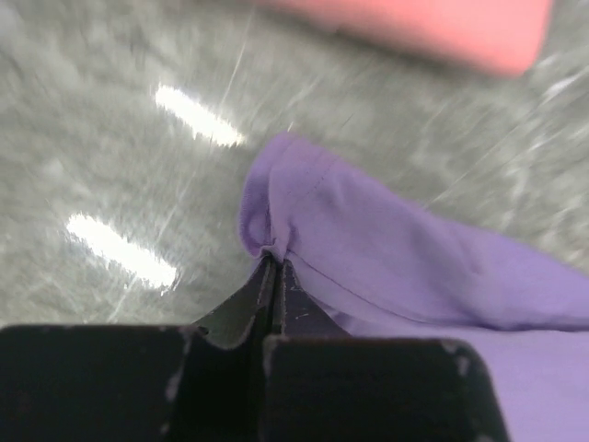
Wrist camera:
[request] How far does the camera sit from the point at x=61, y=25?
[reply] 15.9 centimeters
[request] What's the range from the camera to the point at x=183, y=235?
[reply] 18.2 centimeters
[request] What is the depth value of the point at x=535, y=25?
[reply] 16.0 centimeters
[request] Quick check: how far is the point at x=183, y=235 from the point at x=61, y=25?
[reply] 10.8 centimeters
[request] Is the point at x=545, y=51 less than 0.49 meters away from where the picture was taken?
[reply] Yes
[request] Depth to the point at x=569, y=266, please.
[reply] 22.1 centimeters
